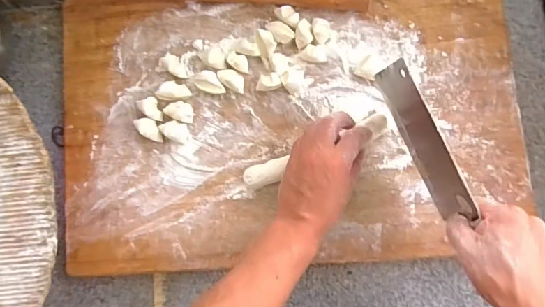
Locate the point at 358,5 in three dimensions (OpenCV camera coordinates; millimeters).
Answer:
(109, -189, 546)

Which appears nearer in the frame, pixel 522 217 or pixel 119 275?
pixel 522 217

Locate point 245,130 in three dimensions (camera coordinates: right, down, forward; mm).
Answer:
(-37, -31, 568)

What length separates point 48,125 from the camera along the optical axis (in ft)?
2.015

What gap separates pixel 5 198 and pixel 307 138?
1.156 ft

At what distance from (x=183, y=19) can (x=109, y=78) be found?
5.11 inches

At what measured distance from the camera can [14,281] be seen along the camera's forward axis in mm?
478

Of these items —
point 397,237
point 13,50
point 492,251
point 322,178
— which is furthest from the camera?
point 13,50

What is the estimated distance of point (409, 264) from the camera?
56.2 cm

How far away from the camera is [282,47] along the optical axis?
1.867ft

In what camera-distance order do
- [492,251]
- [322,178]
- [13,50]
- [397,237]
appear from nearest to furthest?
[492,251] → [322,178] → [397,237] → [13,50]

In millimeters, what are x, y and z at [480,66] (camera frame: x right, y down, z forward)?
(261, -111, 547)

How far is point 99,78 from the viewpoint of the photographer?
58.3cm

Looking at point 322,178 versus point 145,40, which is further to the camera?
point 145,40

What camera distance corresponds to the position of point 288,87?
21.41 inches

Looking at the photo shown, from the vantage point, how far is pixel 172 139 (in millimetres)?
560

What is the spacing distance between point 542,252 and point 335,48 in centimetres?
31.9

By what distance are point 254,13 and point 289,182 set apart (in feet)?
0.793

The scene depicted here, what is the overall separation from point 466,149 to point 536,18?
204 mm

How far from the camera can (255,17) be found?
57.7cm

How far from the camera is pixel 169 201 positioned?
567 mm

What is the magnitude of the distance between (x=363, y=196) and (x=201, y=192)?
0.208 metres

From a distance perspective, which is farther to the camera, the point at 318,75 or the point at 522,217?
the point at 318,75
